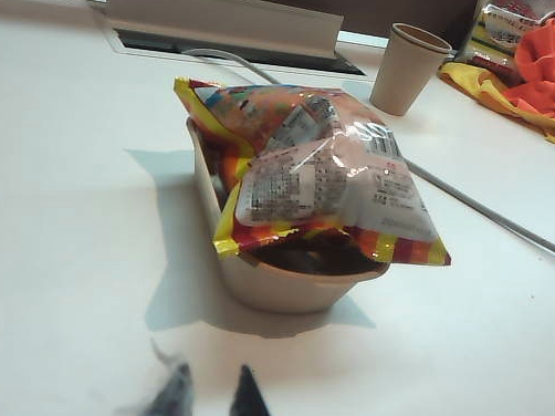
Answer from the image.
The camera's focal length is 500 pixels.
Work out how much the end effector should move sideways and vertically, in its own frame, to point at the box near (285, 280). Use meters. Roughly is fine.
0.02 m to the right and 0.10 m down

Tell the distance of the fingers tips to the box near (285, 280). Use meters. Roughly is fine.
~0.18 m

